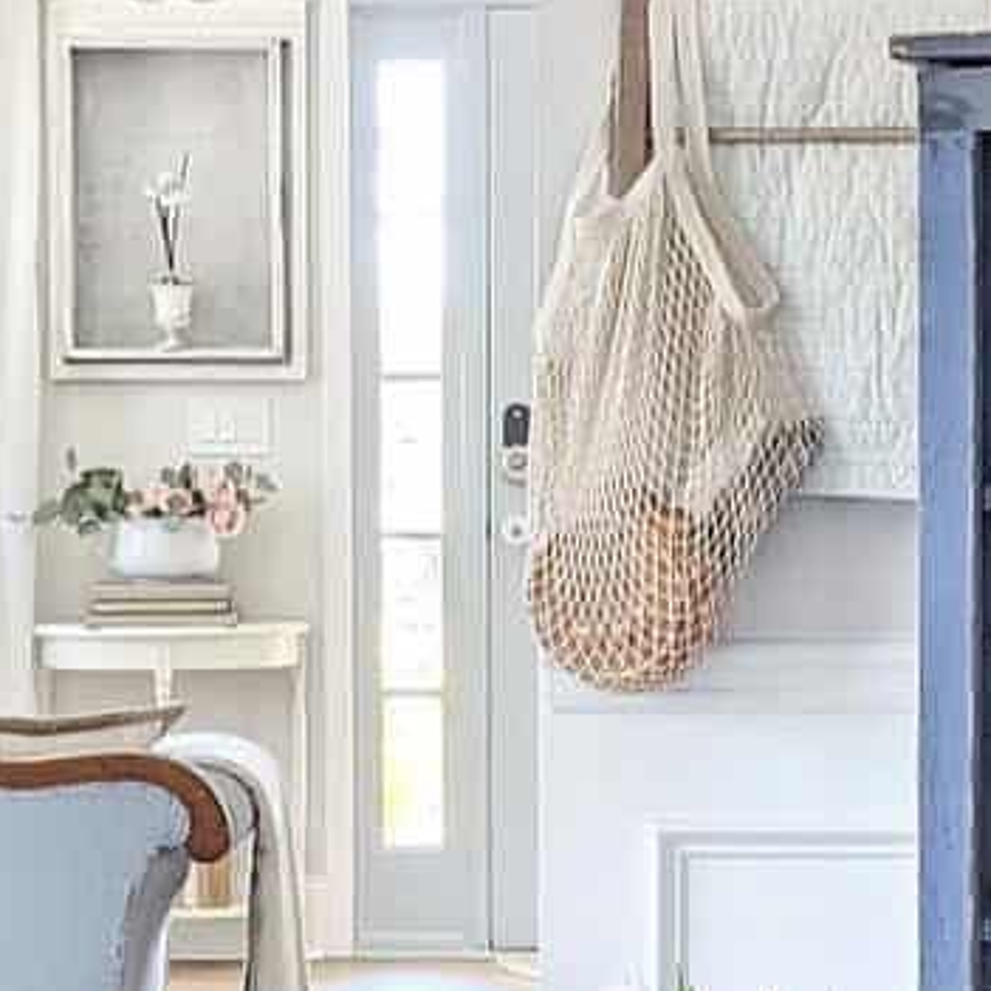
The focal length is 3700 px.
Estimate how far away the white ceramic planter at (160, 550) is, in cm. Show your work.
Edge pixels: (109, 550), (223, 550)
Actual span ≈ 25.0 cm
Span in the image = 223 - 109 = 114 px
Distance = focal length * actual span / span in the image = 3700 * 25.0 / 114 = 811.4 cm
